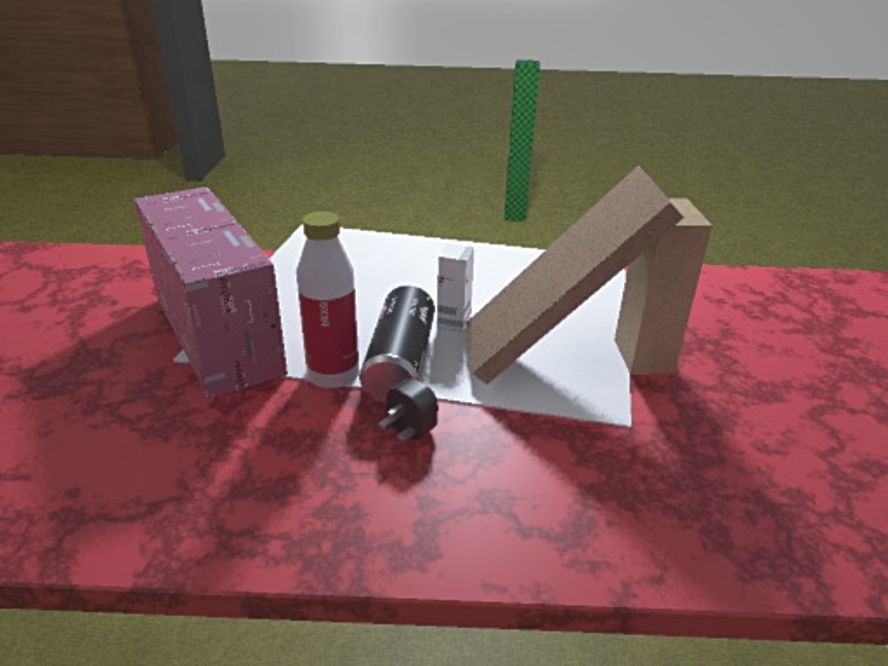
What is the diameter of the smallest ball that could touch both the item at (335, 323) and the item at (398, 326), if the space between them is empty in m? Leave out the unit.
0.01
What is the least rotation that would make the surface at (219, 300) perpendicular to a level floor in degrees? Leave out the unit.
0
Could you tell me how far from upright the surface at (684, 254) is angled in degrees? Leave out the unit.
0
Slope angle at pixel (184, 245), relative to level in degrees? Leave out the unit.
0
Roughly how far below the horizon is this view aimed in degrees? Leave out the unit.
33
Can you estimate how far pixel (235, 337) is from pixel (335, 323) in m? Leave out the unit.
0.09
